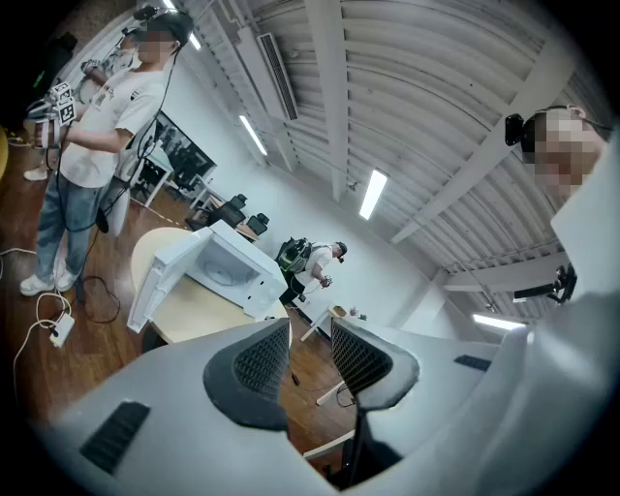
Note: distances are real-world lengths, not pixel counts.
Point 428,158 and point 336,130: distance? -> I'd say 129 cm.
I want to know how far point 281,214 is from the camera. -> Roughly 387 cm.
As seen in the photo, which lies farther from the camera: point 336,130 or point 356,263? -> It's point 356,263.
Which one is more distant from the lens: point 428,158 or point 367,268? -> Probably point 367,268.
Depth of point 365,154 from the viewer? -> It's roughly 212 cm from the lens.
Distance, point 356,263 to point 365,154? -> About 224 cm apart.
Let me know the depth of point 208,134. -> 282 cm or so.
